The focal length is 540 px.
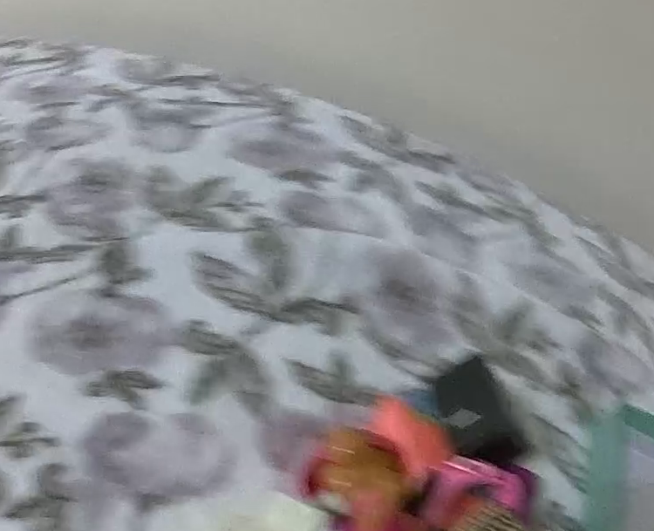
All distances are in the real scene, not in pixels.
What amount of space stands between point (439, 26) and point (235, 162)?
0.678 ft

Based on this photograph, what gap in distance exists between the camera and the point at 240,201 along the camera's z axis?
346 millimetres

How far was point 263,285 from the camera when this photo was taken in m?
0.301

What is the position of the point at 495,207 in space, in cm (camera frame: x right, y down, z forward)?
(13.1, -5.0, 40.8)

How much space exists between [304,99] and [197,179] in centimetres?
14.6

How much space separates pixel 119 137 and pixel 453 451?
0.314m

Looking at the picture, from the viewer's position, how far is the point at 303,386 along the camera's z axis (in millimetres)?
261

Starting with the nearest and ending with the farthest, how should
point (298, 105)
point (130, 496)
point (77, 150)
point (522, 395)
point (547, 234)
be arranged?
point (130, 496) → point (522, 395) → point (77, 150) → point (547, 234) → point (298, 105)

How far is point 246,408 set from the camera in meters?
0.246

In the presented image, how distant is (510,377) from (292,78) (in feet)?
1.065

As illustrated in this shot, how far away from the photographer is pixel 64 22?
19.10 inches

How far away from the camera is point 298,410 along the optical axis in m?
0.252

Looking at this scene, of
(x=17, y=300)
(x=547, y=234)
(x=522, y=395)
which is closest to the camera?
(x=17, y=300)

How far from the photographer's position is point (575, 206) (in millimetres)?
454

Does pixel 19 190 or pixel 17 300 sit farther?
pixel 19 190

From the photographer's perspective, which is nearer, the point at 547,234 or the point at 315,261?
the point at 315,261

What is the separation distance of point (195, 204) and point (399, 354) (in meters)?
0.158

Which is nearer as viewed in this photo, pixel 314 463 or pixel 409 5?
pixel 314 463

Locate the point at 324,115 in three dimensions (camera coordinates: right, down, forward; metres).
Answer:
(0.000, -0.127, 0.440)

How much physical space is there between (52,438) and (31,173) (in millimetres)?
204

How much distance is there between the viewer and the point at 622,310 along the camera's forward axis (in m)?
0.368

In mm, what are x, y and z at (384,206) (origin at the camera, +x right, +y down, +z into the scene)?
(40, -42, 373)

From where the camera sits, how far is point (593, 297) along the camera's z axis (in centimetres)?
36.8
